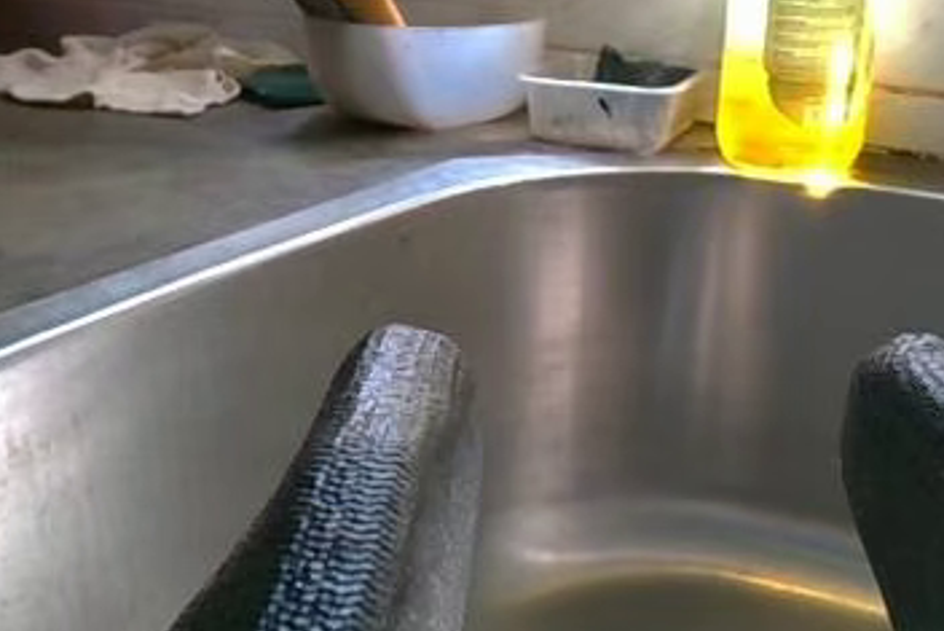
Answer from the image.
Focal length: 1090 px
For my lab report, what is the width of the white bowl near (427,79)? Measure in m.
0.051 meters
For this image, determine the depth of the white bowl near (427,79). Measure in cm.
54.1 centimeters
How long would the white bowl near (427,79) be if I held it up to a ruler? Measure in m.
0.114 meters
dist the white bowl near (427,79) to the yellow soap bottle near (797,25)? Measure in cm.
18.2 centimeters
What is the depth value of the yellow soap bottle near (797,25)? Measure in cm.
47.8 centimeters
